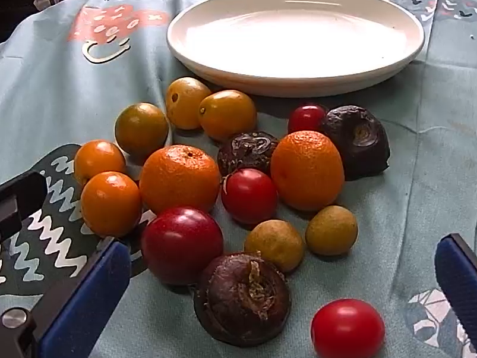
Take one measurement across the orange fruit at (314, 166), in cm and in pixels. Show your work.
Real size ≈ 3.9 cm
Edge pixels: (275, 183), (340, 156)
Size in the image = sqrt((340 - 275)^2 + (183 - 156)^2) = 70 px
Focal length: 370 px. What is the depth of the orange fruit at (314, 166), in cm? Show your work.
Distance = focal length * real size / size in the image = 370 * 3.9 / 70 = 20.6 cm
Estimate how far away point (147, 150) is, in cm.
23.6
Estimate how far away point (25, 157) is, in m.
0.244
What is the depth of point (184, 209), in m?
0.170
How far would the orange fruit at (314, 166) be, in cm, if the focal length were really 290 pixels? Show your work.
Distance = focal length * real size / size in the image = 290 * 3.9 / 70 = 16.2 cm
